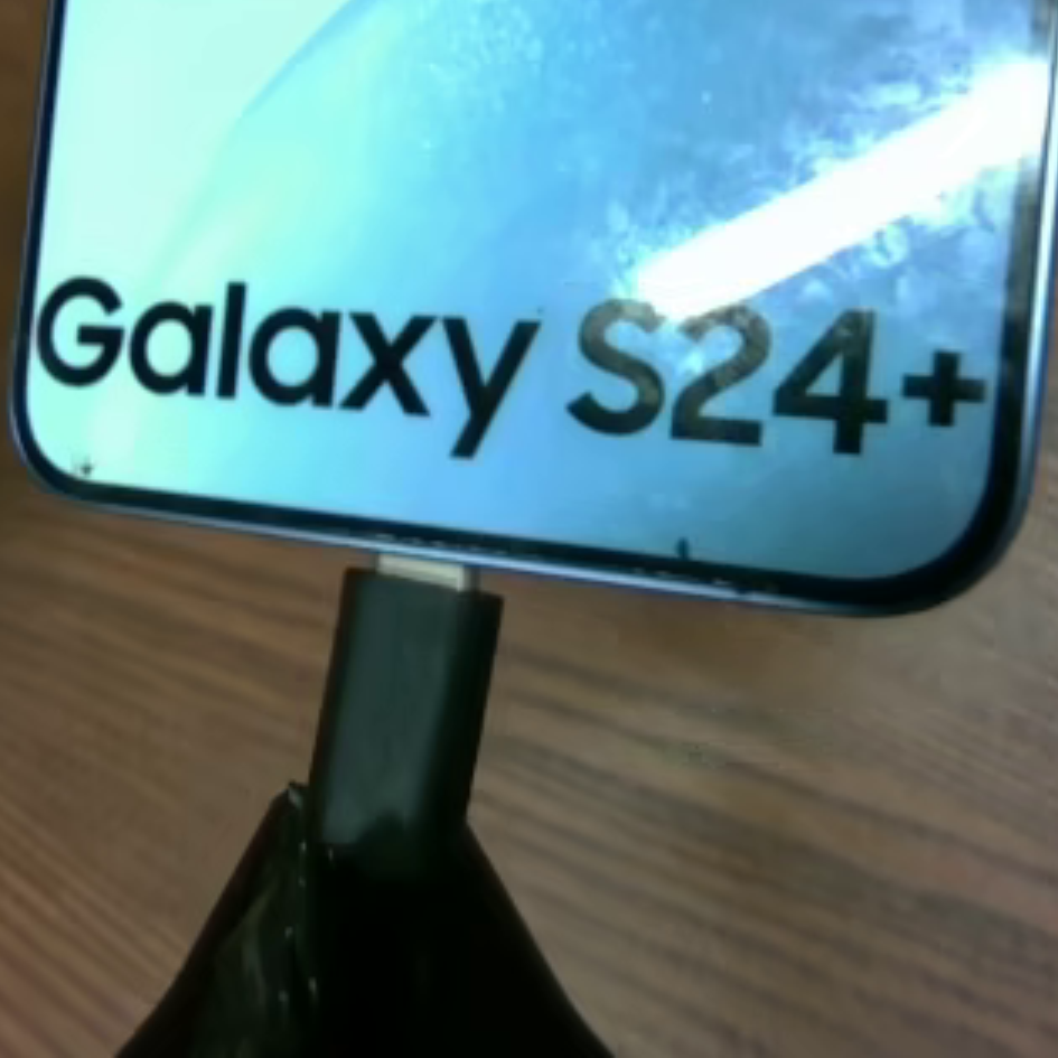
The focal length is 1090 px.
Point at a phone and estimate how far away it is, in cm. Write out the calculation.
Pixel: (549, 186)
Edge pixels: (39, 142), (1052, 239)
Apparent span = sqrt((1052 - 39)^2 + (239 - 142)^2) = 1018 px
True span: about 7.1 cm
Distance from the camera = focal length * true span / apparent span = 1090 * 7.1 / 1018 = 7.6 cm
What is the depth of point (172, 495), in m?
0.081
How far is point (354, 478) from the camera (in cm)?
7.7
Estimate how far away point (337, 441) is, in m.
0.078
